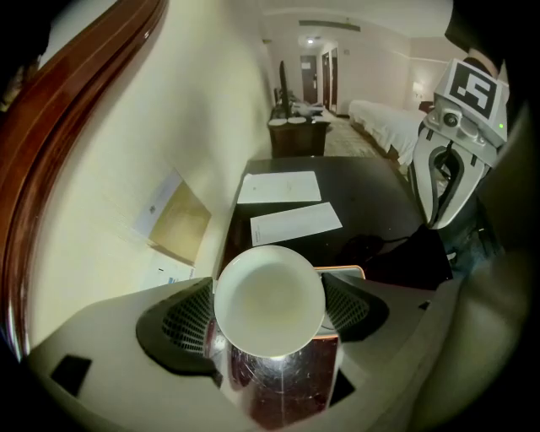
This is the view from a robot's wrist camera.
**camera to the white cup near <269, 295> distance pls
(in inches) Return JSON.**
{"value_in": 3.4}

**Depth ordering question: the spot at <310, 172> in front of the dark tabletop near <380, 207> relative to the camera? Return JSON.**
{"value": false}

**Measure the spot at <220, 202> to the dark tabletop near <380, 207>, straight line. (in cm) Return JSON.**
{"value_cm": 38.6}

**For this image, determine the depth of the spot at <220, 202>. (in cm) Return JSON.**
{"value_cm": 27.7}

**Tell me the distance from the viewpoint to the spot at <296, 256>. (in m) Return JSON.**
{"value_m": 0.091}

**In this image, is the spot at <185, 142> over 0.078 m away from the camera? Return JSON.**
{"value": true}

